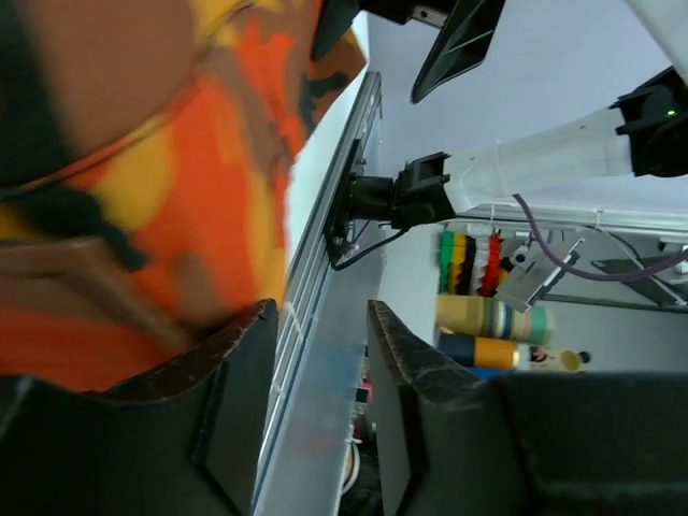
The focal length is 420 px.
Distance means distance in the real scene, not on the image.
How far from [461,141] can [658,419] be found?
849mm

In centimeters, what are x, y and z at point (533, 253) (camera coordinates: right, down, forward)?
(48.6, -2.2, 103.2)

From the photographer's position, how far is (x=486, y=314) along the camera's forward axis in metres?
2.928

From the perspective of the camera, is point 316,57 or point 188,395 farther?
point 316,57

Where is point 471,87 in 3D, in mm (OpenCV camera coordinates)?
(237, -305, 733)

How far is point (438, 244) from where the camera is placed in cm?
295.7

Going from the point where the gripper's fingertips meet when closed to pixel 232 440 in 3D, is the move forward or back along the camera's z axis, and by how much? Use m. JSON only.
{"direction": "back", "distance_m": 0.061}

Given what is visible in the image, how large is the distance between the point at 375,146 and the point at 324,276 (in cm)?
38.6

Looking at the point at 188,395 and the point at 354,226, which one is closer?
the point at 188,395

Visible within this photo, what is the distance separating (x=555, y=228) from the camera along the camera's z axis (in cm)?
89.1

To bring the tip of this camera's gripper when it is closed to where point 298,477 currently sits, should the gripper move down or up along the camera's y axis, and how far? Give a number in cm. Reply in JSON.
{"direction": "down", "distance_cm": 24.9}

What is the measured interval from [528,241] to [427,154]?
334 mm

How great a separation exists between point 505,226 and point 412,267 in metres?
2.041

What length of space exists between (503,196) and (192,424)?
1.700 ft

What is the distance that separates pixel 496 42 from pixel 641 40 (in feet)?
0.673

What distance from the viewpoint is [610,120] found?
0.436m

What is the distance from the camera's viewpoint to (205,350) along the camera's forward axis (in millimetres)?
95

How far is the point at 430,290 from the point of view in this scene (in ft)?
9.619

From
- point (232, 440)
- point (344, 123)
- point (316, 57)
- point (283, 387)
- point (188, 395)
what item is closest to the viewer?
point (188, 395)

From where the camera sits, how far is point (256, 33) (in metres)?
0.208

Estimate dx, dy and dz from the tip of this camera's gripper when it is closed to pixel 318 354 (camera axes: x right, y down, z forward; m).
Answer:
(-0.017, 0.104, 0.403)

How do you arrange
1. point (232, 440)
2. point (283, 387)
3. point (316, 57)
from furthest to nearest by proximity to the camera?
point (283, 387)
point (316, 57)
point (232, 440)

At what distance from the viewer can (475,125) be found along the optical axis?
78.3cm

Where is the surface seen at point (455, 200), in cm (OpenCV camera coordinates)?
(15.0, -7.7, 52.9)

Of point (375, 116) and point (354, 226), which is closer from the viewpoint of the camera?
point (354, 226)

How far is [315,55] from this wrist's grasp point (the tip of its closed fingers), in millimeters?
226

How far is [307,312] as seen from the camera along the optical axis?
492 mm
